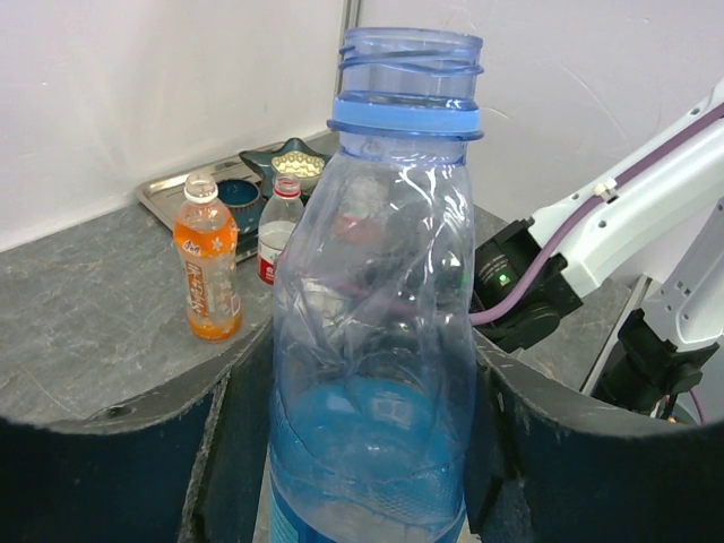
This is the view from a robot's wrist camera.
**Need depth of the spot at pixel 421,302 from the camera. I need it in cm. Tell me briefly.**
Maybe 9.7 cm.

**Say whether the blue-tinted bottle at 373,373 is located less than 7.6 cm from the camera that shot this.**
no

**Distance, the spot at pixel 640,144 to the blue-tinted bottle at 373,373 in cm? Tell me briefly.**
It comes to 77.5 cm.

**At what distance from the camera does the spot at pixel 343,514 appear in cm? Tell me briefly.**
The camera is 10.6 cm from the spot at pixel 343,514.

**Check whether the distance from the camera to the spot at pixel 135,408 exceeds 10 cm.**
no

**The spot at pixel 36,179 or the spot at pixel 341,337: which one is nearer the camera? Tell me briefly.**
The spot at pixel 341,337 sits closer.

**Distance, the spot at pixel 135,408 to the spot at pixel 95,232 in cm? Tell me briefly.**
The distance is about 69.6 cm.

